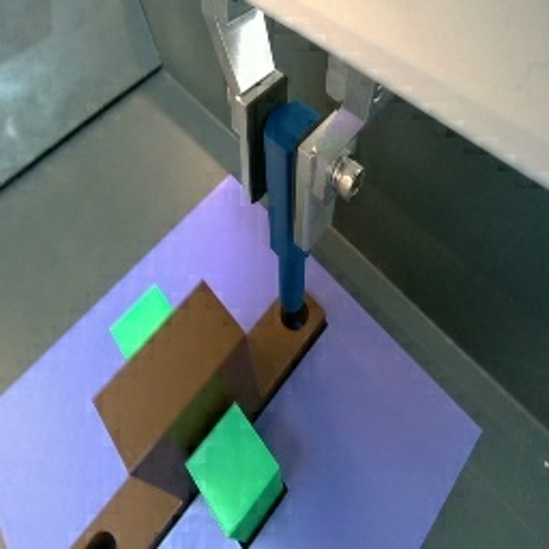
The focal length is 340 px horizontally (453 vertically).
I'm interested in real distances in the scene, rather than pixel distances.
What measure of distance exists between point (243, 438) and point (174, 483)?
0.041 m

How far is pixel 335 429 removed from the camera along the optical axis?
0.200 m

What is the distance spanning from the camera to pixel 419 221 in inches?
10.14

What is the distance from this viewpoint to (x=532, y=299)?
0.217 m

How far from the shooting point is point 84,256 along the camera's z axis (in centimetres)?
33.5

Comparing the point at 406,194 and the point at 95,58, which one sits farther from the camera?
the point at 95,58

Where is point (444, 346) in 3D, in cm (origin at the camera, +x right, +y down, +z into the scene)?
(14.4, 4.4, 27.1)

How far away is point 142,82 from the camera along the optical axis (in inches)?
17.47

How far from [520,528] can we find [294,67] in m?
0.300

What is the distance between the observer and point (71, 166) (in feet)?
1.278

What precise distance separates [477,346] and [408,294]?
5.9 cm

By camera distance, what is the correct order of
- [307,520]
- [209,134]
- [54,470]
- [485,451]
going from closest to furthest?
[307,520] → [54,470] → [485,451] → [209,134]

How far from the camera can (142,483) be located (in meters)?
0.188

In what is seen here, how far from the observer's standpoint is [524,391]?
244 mm

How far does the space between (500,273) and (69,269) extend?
14.60 inches

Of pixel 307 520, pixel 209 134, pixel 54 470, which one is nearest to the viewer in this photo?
pixel 307 520

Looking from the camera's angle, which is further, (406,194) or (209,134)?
(209,134)

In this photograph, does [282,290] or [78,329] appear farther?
[78,329]

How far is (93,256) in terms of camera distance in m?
0.334

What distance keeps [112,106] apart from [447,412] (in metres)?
0.446

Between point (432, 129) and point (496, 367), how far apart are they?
145 mm

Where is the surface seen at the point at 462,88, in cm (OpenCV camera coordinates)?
(3.6, -2.6, 6.2)

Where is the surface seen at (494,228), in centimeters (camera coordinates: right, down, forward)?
(14.9, -2.3, 21.9)
